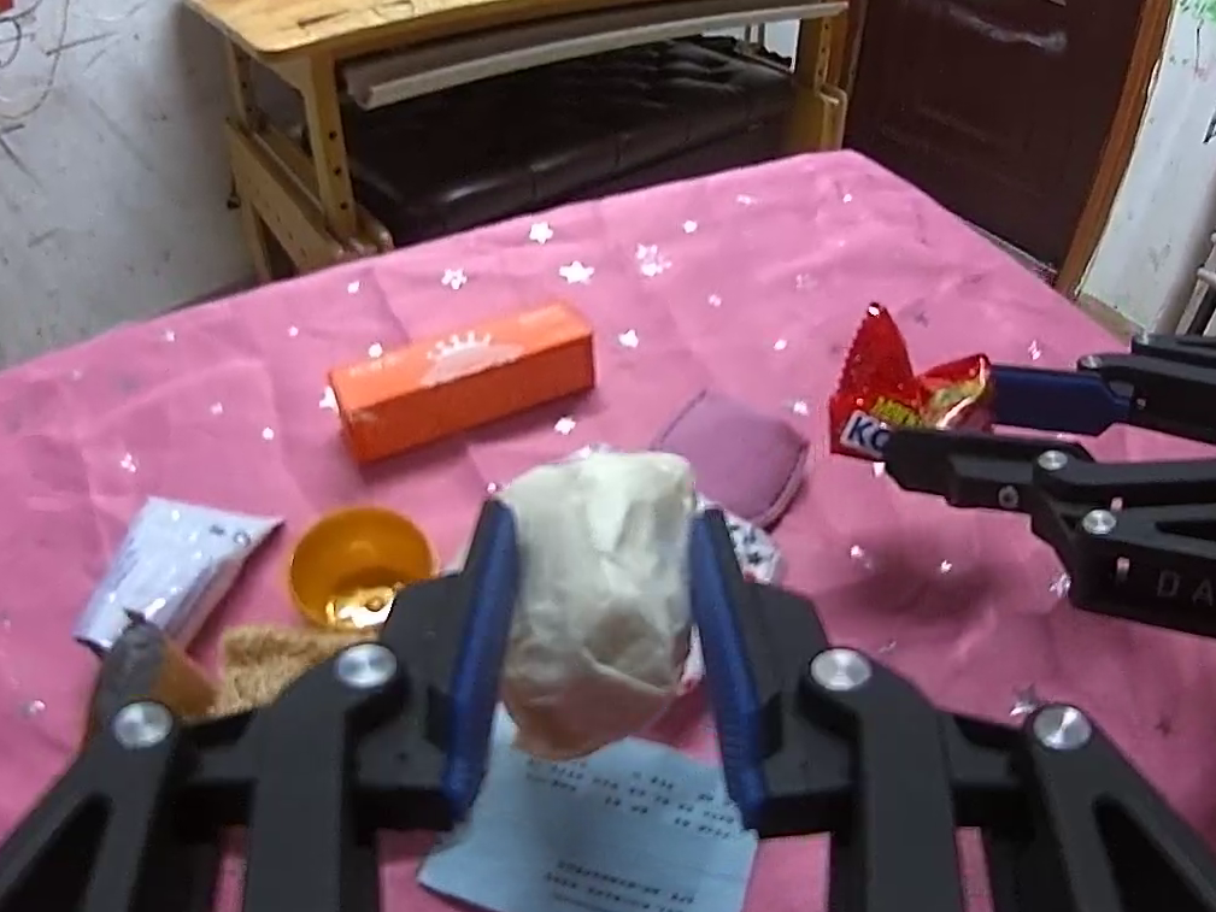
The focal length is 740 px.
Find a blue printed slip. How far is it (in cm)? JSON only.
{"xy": [603, 862], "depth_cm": 13.7}
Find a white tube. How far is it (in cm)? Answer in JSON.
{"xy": [175, 584], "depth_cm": 17.4}
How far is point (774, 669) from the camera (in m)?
0.08
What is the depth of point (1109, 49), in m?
1.32
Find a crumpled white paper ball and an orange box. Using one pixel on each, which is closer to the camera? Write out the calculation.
Crumpled white paper ball: pixel (603, 596), depth ~ 11.0 cm
Orange box: pixel (464, 380), depth ~ 24.4 cm
Depths: 11.0 < 24.4
Closer to the camera: crumpled white paper ball
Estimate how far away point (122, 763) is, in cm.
5.6
